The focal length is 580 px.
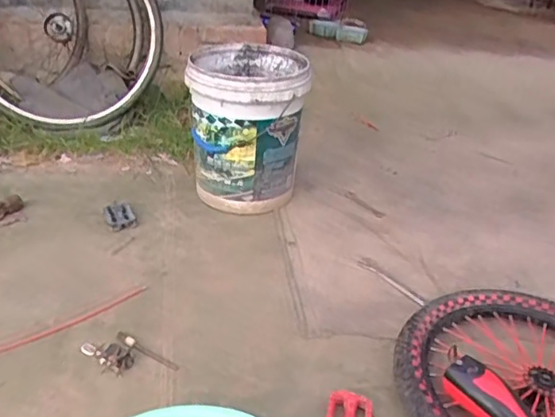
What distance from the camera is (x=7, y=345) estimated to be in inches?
40.13

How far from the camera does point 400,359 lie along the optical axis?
100.5 cm

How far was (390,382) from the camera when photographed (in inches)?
40.66

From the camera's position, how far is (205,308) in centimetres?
116.6

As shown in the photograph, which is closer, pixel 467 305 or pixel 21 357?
pixel 21 357

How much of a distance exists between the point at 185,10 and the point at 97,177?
0.801 m

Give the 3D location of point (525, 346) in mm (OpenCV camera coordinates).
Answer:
(487, 270, 1131)

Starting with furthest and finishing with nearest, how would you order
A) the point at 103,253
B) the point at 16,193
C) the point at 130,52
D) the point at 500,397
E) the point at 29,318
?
1. the point at 130,52
2. the point at 16,193
3. the point at 103,253
4. the point at 29,318
5. the point at 500,397

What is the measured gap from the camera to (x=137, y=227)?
1407mm

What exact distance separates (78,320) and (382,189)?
36.79 inches

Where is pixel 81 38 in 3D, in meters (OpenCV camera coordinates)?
(-0.678, -0.587, 1.998)

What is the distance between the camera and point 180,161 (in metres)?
1.740

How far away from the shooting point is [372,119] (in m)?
2.059

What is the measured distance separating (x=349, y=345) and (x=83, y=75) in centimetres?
134.7

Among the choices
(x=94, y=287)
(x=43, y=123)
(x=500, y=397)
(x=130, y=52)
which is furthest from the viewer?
(x=130, y=52)

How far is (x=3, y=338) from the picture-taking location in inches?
40.60

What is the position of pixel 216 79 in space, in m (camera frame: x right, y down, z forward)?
(-0.138, -0.292, 1.313)

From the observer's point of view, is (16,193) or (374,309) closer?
(374,309)

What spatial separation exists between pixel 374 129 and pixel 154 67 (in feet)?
2.585

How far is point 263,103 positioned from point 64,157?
2.306 feet

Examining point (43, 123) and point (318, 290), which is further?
point (43, 123)

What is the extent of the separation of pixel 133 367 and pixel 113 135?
1.001 meters

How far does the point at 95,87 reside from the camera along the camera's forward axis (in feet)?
6.371
